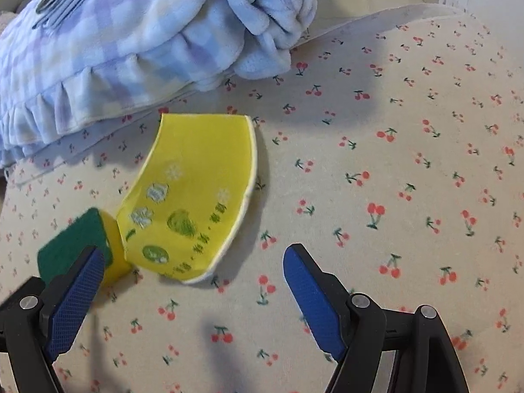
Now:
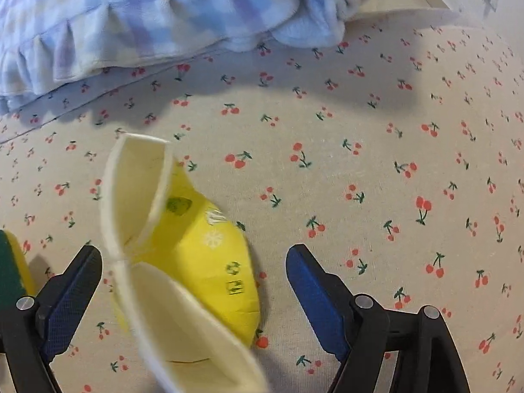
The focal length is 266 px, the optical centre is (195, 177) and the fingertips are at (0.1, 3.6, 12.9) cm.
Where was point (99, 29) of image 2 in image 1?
[85, 90]
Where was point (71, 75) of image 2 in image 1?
[70, 128]
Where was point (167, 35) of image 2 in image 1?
[140, 89]
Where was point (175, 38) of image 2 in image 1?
[147, 90]
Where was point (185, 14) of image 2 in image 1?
[152, 68]
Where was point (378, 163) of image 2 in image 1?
[329, 176]
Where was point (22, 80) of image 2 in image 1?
[32, 131]
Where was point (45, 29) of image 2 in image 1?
[44, 88]
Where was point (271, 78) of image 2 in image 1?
[235, 111]
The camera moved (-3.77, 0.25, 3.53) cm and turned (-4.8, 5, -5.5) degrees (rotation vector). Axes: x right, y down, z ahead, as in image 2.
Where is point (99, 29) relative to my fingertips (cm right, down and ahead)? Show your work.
In image 1: (85, 90)
Lens distortion: too large to triangulate
Depth ~ 16.4 cm
Right of the camera ~ -7.1 cm
Down from the camera ~ -10.9 cm
Offset = (right, down, depth) - fingertips = (-7.1, -10.9, 16.4) - (0.1, 3.6, 12.9) = (-7.2, -14.5, 3.5) cm
Would closing now pinch that exact spot? no
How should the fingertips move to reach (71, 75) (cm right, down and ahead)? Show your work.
In image 1: (70, 128)
Lens distortion: too large to triangulate
Depth ~ 19.5 cm
Right of the camera ~ -10.5 cm
Down from the camera ~ -8.6 cm
Offset = (right, down, depth) - fingertips = (-10.5, -8.6, 19.5) - (0.1, 3.6, 12.9) = (-10.6, -12.2, 6.6) cm
Would closing now pinch that exact spot? no
